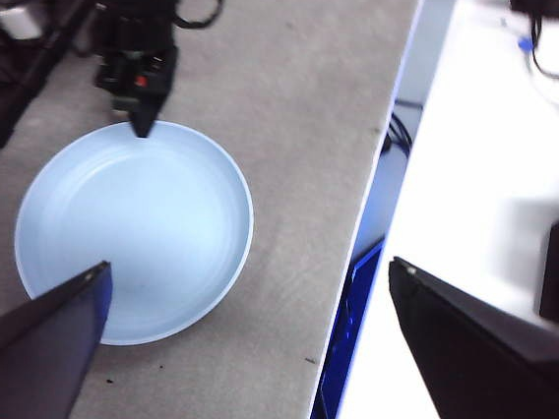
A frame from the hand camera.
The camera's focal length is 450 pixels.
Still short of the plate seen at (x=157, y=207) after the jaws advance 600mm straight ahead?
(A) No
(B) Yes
A

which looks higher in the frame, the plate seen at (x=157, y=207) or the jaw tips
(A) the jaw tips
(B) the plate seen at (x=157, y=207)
B

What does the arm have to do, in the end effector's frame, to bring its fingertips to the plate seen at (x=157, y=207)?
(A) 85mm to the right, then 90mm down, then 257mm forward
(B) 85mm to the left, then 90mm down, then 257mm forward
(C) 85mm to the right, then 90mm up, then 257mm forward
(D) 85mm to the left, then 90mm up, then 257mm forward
B

